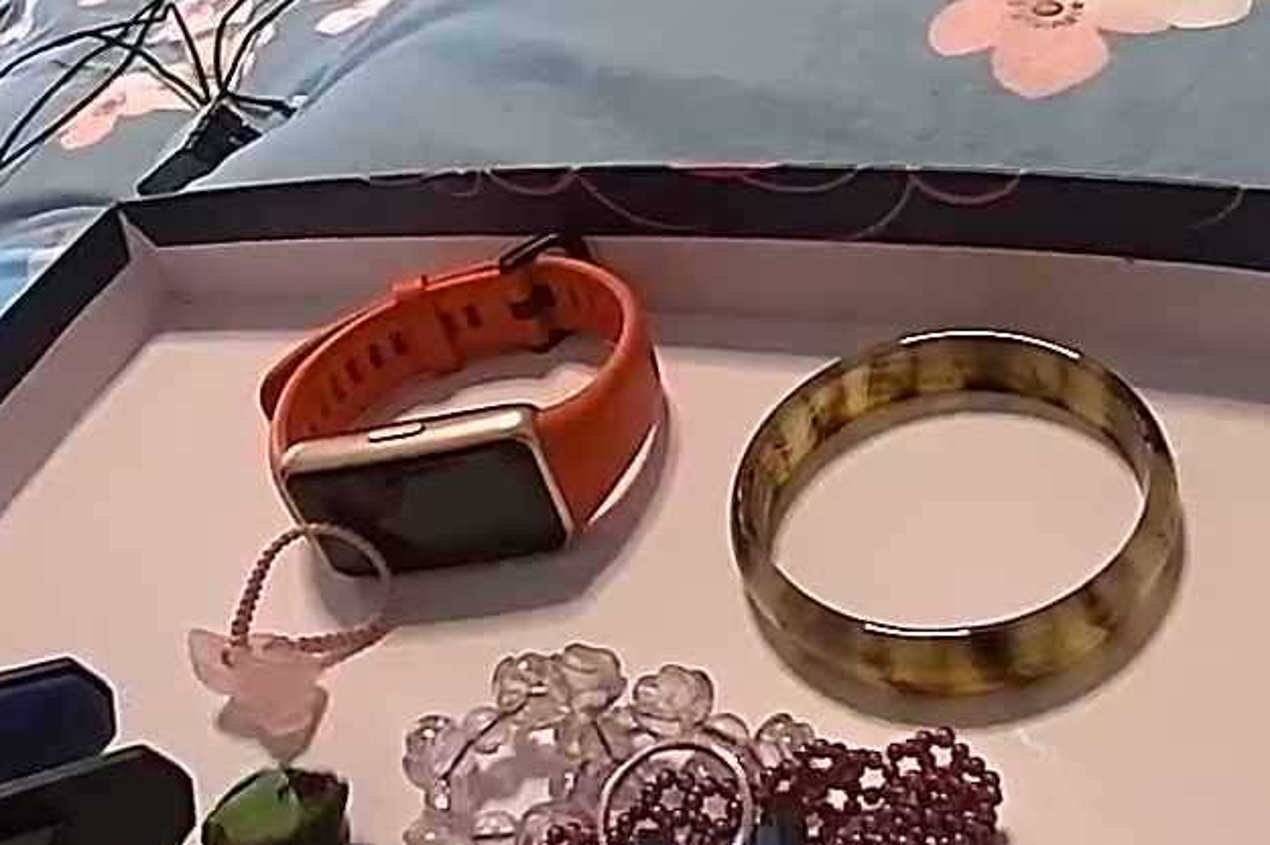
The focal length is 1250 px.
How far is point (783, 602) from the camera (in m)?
0.16
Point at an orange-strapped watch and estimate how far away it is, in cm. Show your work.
Pixel: (464, 486)
Opposite edges: (276, 473), (657, 364)
Size in the image = sqrt((657 - 276)^2 + (473 - 364)^2) = 396 px
Real size: about 6.0 cm
Depth = focal length * real size / size in the image = 1250 * 6.0 / 396 = 18.9 cm
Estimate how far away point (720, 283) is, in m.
0.21
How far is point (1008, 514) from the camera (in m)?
0.17
